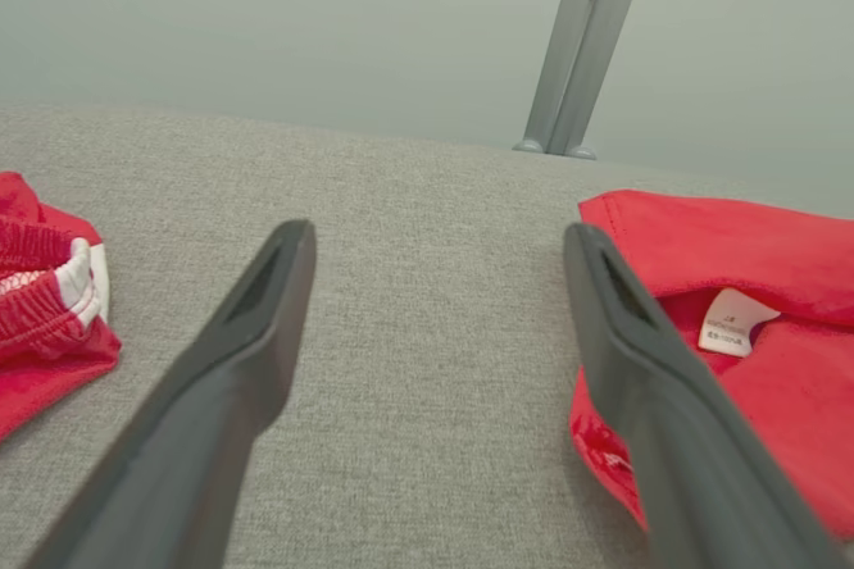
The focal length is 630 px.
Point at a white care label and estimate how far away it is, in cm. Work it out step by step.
Position in the image: (735, 314)
Edge pixels: (722, 353), (751, 299)
Size in pixels = sqrt((751 - 722)^2 + (353 - 299)^2) = 61 px
True size ≈ 2.6 cm
Depth = focal length * true size / size in pixels = 630 * 2.6 / 61 = 26.9 cm
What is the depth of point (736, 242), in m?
0.281
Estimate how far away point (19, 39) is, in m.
0.667
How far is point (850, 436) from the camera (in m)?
0.219
